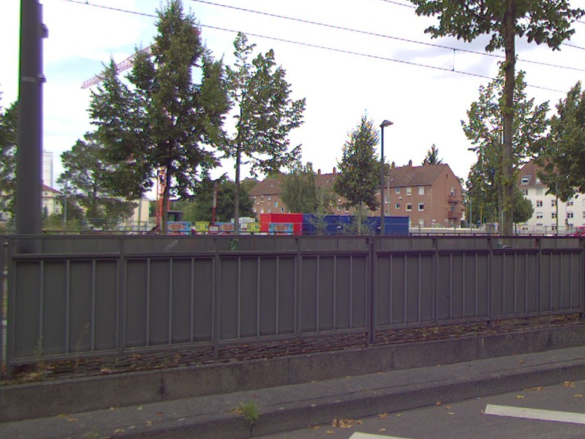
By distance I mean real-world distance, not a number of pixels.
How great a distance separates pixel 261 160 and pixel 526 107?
9596 mm

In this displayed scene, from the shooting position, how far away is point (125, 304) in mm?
4562

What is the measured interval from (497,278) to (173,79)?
2281cm

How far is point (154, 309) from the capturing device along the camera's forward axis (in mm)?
4648

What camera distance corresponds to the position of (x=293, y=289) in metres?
5.04

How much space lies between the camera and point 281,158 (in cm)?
1783

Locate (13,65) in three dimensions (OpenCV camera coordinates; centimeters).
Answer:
(-191, -103, 440)

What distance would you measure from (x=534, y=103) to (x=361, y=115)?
12.9m

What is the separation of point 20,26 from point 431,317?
411 centimetres

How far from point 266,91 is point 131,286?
1298 cm

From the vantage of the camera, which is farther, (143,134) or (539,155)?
(539,155)

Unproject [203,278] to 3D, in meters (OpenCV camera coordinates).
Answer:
(-0.68, 0.45, 4.76)

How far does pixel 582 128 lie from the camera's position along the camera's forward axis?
122 feet

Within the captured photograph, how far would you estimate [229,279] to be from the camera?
4.84 meters

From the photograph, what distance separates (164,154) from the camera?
1086 inches

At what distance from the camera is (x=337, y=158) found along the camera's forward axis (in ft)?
104

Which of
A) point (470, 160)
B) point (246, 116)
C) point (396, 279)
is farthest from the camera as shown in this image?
point (470, 160)

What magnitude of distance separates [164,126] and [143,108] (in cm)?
245

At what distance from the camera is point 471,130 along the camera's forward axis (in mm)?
20701

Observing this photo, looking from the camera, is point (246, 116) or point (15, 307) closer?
point (15, 307)

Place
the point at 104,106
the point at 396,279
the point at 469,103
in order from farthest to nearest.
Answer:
the point at 104,106, the point at 469,103, the point at 396,279

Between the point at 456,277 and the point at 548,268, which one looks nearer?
the point at 456,277

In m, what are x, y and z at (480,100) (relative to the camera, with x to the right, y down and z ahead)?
(7.06, -4.31, 21.09)
